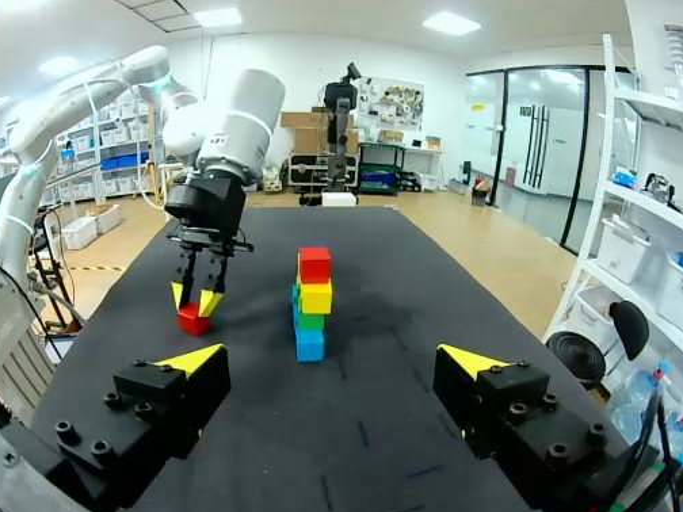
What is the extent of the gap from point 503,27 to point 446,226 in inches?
112.46

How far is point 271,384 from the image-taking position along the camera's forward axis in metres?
0.281

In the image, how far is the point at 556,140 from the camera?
2723 mm

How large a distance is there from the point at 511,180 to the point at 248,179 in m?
4.435

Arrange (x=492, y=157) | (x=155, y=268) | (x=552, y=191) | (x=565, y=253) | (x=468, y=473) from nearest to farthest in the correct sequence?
(x=468, y=473) < (x=155, y=268) < (x=565, y=253) < (x=552, y=191) < (x=492, y=157)

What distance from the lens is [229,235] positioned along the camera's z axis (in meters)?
0.351

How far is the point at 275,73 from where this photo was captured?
12.059ft

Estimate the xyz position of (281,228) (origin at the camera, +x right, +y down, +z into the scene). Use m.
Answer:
(-0.147, -0.068, 0.687)

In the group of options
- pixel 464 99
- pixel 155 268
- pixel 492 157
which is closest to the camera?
pixel 155 268

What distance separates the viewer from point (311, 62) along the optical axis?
3.703 m

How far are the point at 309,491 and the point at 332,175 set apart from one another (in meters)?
2.733

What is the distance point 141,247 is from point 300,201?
203.1 cm

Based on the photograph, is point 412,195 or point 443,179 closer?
point 412,195

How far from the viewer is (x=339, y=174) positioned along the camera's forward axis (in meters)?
2.711

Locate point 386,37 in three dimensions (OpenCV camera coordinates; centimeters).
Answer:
(73.4, -351.4, 357.4)

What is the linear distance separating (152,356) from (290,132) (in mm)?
4204

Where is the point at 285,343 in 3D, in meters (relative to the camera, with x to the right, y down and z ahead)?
(-0.070, 0.109, 0.341)

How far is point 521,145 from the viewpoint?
339.1cm

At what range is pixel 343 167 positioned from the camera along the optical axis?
8.886ft

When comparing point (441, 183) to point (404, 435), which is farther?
point (441, 183)

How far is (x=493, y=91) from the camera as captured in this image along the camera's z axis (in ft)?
12.089

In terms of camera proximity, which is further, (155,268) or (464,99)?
(464,99)

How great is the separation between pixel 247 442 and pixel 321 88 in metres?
4.627
